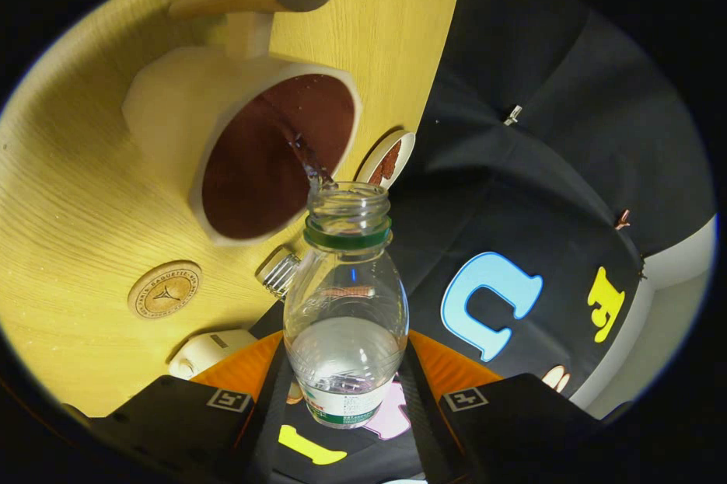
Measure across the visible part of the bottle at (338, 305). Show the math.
Actual size: about 5.3 cm
Opposite edges: (284, 305), (407, 305)
Size in the image = 407 - 284 = 123 px
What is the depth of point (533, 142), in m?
0.717
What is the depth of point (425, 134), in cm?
77.9
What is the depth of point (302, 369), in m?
0.102
